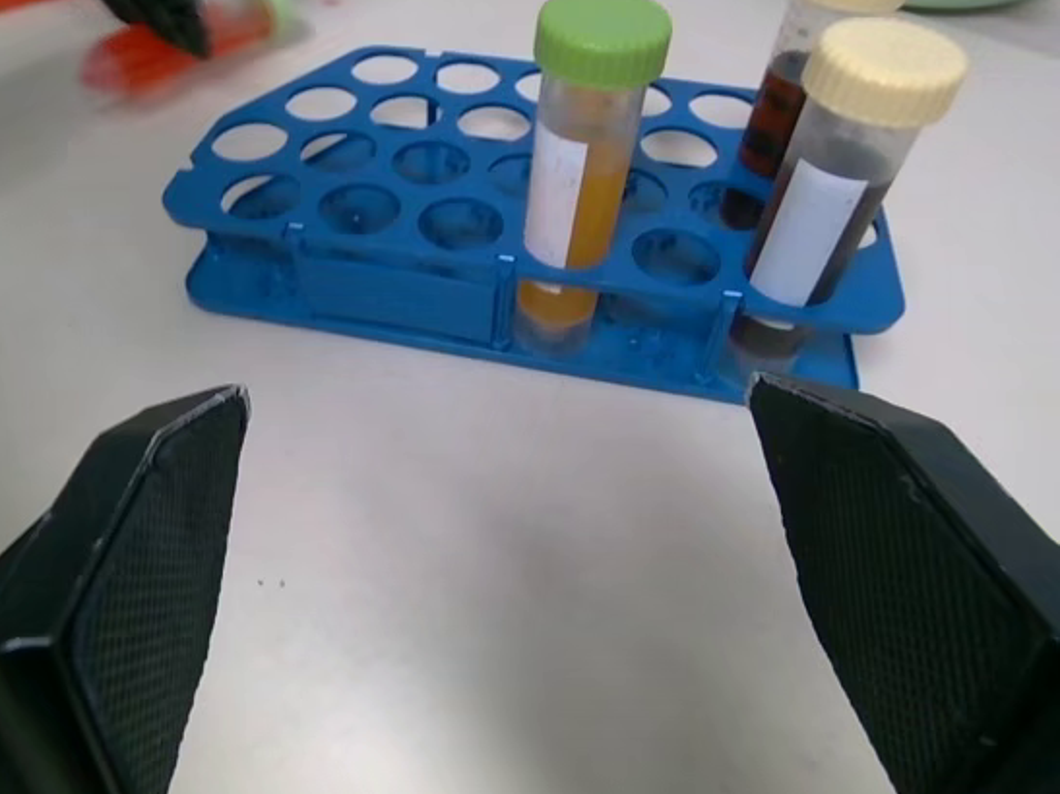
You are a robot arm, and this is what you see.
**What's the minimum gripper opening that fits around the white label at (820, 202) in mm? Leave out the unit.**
17

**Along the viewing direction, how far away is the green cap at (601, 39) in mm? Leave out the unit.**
184

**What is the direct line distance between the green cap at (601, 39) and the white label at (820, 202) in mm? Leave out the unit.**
72

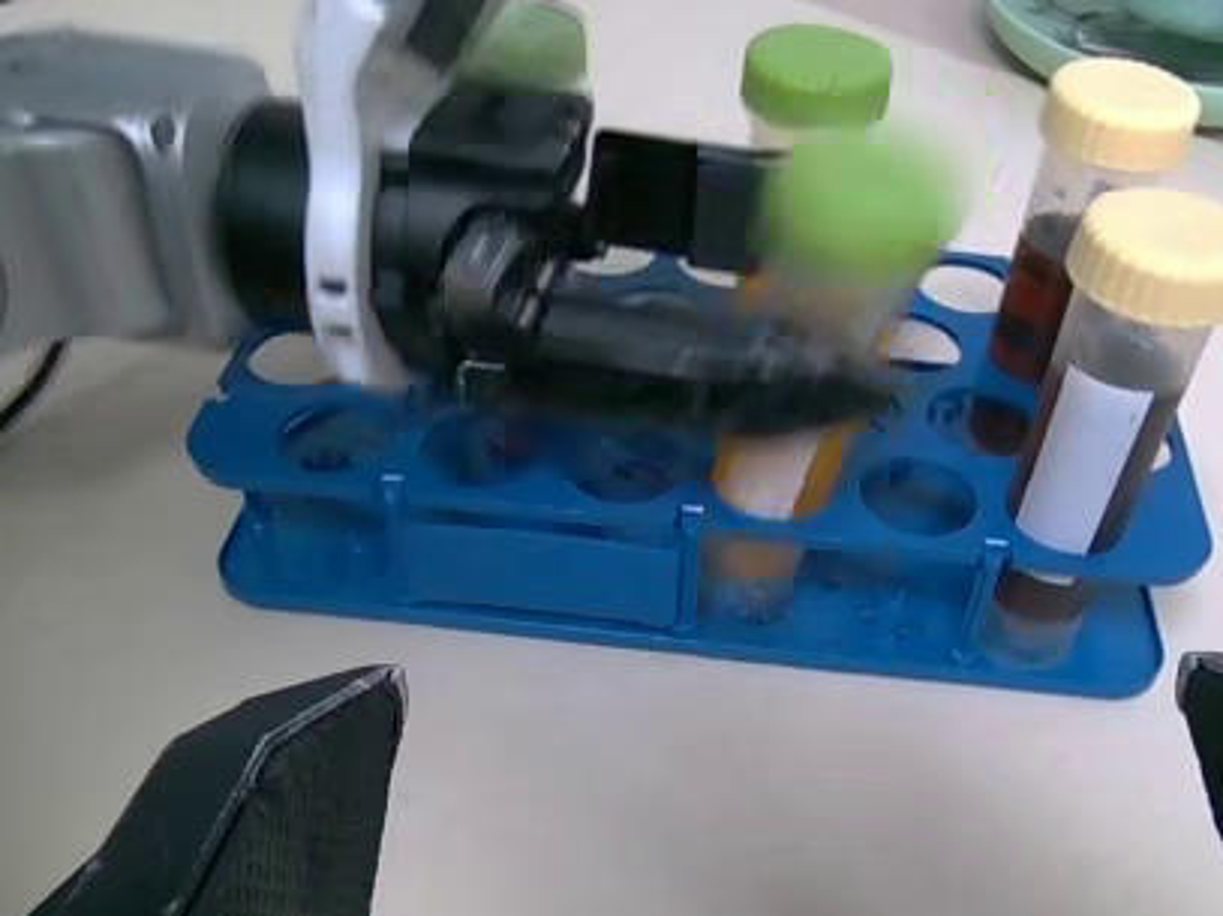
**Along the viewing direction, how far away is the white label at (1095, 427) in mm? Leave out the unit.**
240

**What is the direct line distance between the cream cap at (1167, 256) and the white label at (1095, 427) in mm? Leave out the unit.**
37

